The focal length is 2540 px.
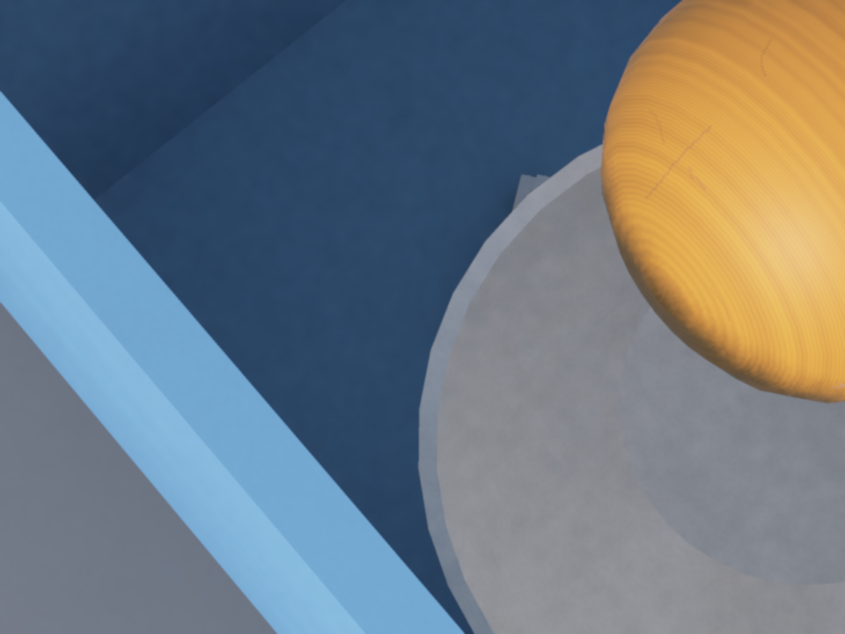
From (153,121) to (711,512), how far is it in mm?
159

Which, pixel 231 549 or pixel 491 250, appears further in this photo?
pixel 231 549

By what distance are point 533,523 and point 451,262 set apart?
118 millimetres

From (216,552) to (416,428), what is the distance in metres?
0.056

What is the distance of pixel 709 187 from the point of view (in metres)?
0.321

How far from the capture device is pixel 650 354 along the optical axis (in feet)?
1.401

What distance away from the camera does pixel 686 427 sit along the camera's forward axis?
429 mm

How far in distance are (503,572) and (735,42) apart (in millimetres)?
125

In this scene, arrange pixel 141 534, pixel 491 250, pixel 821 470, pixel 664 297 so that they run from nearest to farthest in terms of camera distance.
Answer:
pixel 664 297, pixel 491 250, pixel 821 470, pixel 141 534

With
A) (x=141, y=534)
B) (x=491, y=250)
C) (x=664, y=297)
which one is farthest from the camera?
(x=141, y=534)

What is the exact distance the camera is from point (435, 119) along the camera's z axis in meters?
0.541

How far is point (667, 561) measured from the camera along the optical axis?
0.432 metres

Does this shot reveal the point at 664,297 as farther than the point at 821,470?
No

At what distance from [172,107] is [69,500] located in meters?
0.084

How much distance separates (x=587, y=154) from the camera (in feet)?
1.274

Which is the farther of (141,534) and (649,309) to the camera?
(141,534)

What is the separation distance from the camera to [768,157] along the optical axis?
0.317m

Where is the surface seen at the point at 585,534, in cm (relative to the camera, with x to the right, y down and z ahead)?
(2.8, 3.7, 42.9)

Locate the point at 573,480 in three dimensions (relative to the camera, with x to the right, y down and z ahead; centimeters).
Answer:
(2.5, 2.8, 42.9)

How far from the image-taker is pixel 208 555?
520mm

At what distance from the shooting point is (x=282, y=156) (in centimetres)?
53.9

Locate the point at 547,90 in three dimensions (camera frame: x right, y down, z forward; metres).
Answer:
(0.027, -0.048, 0.542)

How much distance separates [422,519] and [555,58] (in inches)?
4.10
